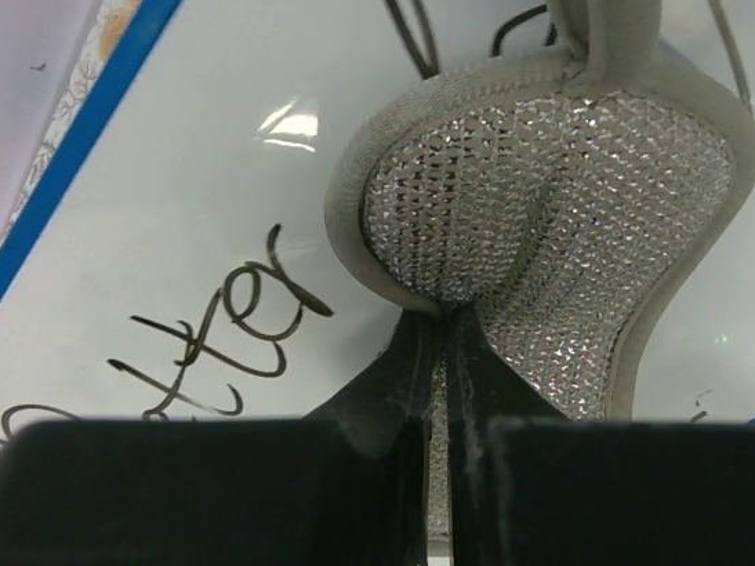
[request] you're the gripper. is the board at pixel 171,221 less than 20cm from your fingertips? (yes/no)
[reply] Yes
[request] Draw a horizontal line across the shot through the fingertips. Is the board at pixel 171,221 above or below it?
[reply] Above
